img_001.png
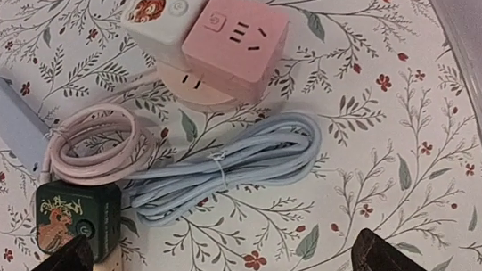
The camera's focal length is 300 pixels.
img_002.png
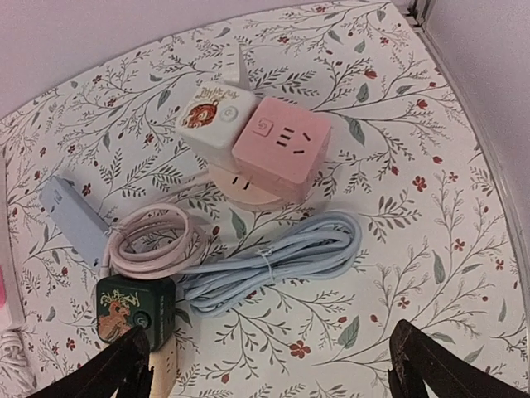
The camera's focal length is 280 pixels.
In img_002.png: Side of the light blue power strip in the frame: left.
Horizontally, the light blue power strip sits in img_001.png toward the left.
